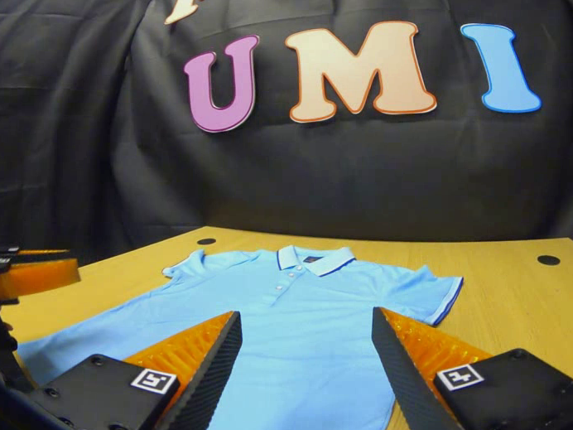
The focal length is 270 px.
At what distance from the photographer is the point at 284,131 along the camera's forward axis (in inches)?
25.80

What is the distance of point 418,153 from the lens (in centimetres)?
54.0

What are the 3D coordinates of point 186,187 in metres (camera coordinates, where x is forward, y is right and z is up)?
(0.845, -0.337, 0.099)

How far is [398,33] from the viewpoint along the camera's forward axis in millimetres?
476

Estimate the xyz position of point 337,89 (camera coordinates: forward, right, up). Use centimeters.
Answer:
(57.3, 12.0, 34.9)

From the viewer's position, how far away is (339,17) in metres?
0.521

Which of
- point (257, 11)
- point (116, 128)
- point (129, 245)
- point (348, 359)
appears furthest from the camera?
point (129, 245)

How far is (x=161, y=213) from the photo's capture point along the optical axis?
0.894 m

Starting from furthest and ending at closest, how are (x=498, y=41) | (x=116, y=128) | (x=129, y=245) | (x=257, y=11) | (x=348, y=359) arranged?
1. (x=129, y=245)
2. (x=116, y=128)
3. (x=257, y=11)
4. (x=498, y=41)
5. (x=348, y=359)

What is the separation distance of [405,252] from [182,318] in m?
0.461

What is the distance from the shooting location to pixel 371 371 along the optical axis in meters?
0.226

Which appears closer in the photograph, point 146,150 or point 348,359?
point 348,359

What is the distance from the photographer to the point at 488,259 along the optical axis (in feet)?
1.375

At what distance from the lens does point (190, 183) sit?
83.1 cm

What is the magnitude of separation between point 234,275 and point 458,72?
2.381 ft

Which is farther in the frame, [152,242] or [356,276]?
[152,242]

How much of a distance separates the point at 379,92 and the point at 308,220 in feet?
1.385

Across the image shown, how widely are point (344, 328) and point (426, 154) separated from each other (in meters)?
0.464

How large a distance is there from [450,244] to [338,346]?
0.420 m

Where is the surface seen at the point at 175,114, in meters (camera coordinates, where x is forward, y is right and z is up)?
(0.770, -0.377, 0.368)

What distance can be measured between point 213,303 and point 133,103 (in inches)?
36.20

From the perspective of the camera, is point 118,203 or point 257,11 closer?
point 257,11

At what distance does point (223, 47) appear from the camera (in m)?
0.647
